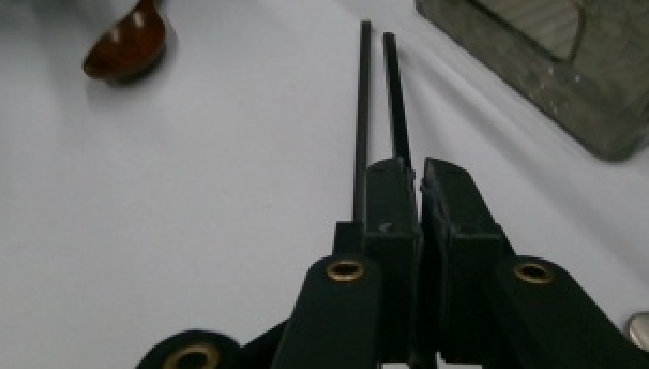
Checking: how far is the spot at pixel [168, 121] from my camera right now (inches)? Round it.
10 in.
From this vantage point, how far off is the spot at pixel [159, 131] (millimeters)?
242 mm.
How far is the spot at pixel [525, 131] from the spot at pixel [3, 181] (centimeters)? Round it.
25 cm.
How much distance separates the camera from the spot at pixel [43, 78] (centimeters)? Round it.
28 cm.
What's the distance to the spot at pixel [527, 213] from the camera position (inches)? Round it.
7 in.
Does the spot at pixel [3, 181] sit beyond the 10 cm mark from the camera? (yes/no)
Yes.
